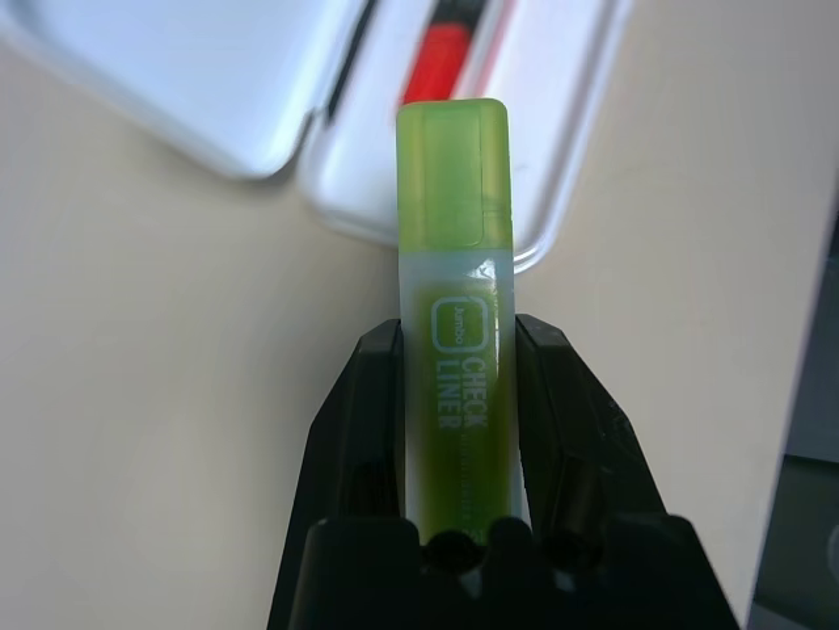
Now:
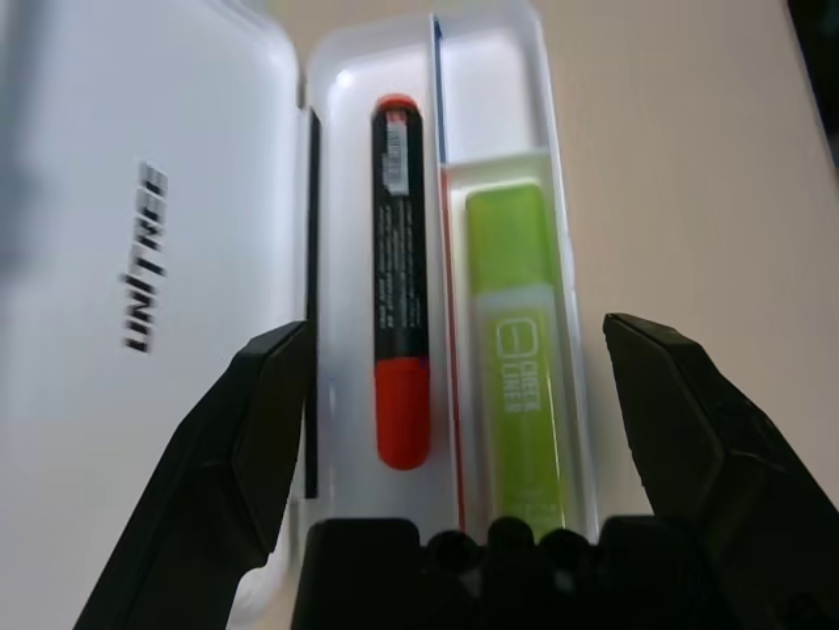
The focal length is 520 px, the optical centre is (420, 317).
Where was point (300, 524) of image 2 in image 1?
[316, 143]
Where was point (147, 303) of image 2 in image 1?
out of view
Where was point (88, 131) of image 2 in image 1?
out of view
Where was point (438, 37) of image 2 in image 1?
out of view
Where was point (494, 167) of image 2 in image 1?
out of view
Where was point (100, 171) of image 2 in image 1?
out of view
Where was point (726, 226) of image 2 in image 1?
[763, 46]
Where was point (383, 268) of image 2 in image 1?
out of view
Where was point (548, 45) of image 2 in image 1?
out of view
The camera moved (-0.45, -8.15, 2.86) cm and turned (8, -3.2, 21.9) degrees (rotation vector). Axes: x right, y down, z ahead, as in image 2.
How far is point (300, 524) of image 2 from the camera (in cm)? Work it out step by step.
In image 1: (316, 143)
Lens distortion: small
Without the rotation = (316, 143) rotated by (-8, 3.2, -21.9) degrees = (307, 264)
Disparity in y = 264 - 524 = -260 px
Pixels from centre = 264 - 317 = -53 px
Depth = (focal length * move down - pixels from centre * move ahead) / disparity = (520 * (-8.15) - (-53) * 2.86) / (-260) = (-4238 - (-151.58)) / (-260) = -4086.42 / (-260) = 15.7 cm
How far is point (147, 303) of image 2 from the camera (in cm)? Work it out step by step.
In image 1: out of view, so can't triangulate
Estimated depth ~ 13.8 cm
